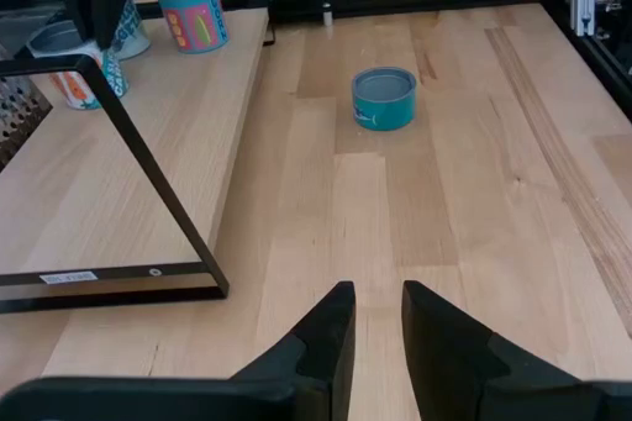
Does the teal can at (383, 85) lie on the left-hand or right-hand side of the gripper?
Right.
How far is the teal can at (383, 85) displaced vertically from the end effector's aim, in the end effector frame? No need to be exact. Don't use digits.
Up fifty-one millimetres.
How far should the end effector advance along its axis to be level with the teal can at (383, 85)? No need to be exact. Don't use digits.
Three hundred twenty-seven millimetres.
